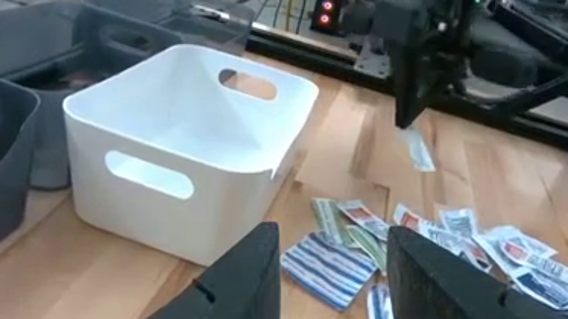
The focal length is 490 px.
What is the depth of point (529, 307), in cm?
7.0
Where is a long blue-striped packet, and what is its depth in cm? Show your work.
Location: (328, 268)
Endpoints: (297, 244), (358, 289)
Size in the image = √((358 − 297)² + (289 − 244)²) = 76 px
Actual size ≈ 5.8 cm
Depth = focal length × actual size / size in the image = 490 × 5.8 / 76 = 37.4 cm
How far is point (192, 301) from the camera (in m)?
0.070
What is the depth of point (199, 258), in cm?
33.3
